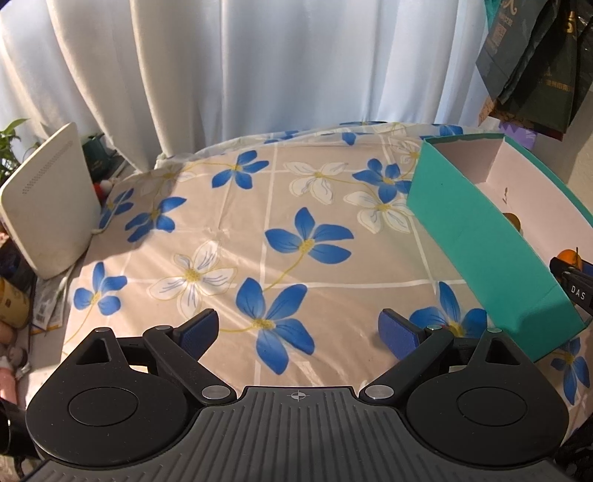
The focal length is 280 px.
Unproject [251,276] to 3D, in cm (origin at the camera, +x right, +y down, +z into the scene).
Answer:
(-5.3, 3.6, 32.0)

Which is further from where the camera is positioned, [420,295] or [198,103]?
[198,103]

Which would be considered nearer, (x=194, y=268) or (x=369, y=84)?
(x=194, y=268)

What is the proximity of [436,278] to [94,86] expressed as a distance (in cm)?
63.2

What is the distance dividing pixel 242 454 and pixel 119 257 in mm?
393

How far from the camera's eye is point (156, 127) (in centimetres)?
45.4

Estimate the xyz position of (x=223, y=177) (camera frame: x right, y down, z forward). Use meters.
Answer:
(-0.123, -0.113, 0.445)

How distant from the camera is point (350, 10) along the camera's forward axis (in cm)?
37.8

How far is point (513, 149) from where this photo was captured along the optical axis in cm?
33.6

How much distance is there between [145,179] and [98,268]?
0.671 ft

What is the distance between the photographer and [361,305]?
0.947 feet

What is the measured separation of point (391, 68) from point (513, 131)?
289mm

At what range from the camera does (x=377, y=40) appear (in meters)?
0.432

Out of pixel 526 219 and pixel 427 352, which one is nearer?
pixel 427 352

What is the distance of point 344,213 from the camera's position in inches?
14.86

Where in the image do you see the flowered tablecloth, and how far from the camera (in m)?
(259, 230), 0.364 m

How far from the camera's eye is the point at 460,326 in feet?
0.855

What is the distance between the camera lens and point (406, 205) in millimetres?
385
